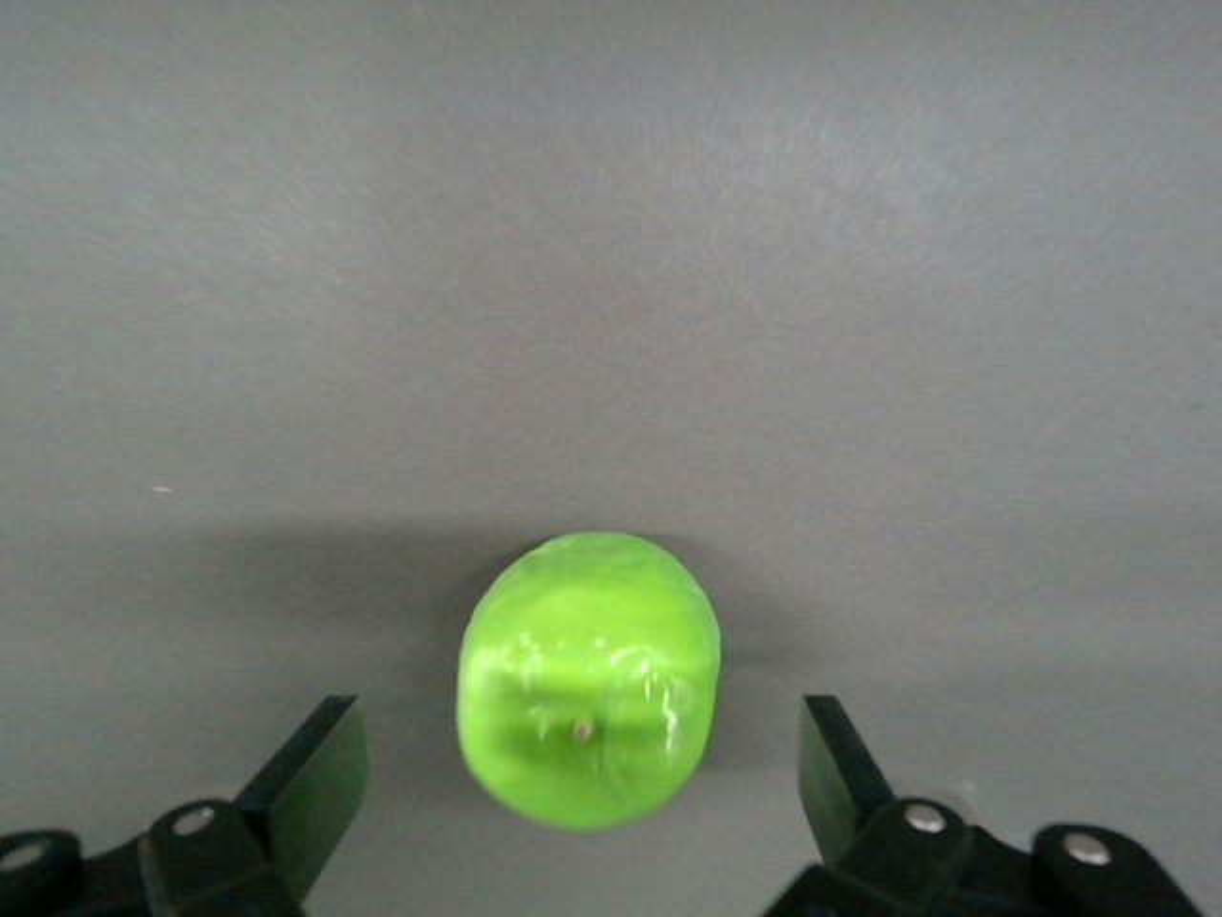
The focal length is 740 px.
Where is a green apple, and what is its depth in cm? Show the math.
Location: (592, 644)
Edges: (588, 533), (588, 828)
Span in the image = 828 - 533 = 295 px
True span: about 7.3 cm
Distance = focal length * true span / span in the image = 740 * 7.3 / 295 = 18.3 cm
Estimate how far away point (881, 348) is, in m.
0.231
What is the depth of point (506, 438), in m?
0.235
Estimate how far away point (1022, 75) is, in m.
0.222
